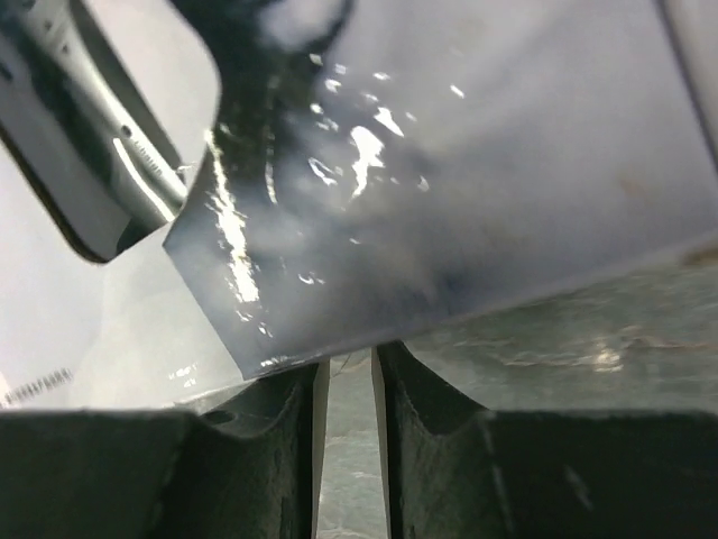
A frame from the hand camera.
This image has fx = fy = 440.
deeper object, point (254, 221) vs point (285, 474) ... point (254, 221)
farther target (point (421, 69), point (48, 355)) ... point (48, 355)
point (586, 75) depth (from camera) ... 10.4cm
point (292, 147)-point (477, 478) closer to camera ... point (477, 478)
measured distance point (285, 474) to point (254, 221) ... 6.3cm
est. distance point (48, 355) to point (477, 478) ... 14.0cm
